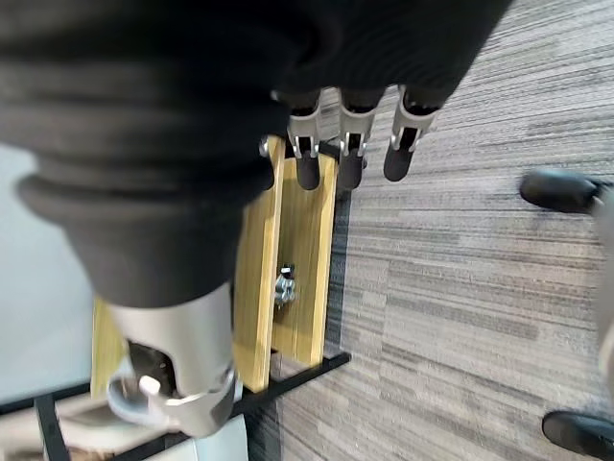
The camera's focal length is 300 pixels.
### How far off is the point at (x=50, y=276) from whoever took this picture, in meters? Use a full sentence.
The distance from the camera to the point at (x=50, y=276) is 0.537 m.

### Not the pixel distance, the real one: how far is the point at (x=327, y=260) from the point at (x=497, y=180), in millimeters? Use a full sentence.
The 3D distance between the point at (x=327, y=260) and the point at (x=497, y=180) comes to 391 mm.

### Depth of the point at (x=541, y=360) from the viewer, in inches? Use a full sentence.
The distance between the lens and the point at (x=541, y=360) is 20.7 in.

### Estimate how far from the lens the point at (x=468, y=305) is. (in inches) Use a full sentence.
The point at (x=468, y=305) appears at a camera distance of 23.9 in.

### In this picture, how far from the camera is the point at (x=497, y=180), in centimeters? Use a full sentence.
The distance from the camera to the point at (x=497, y=180) is 57.8 cm.

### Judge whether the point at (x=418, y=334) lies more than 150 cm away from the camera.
No

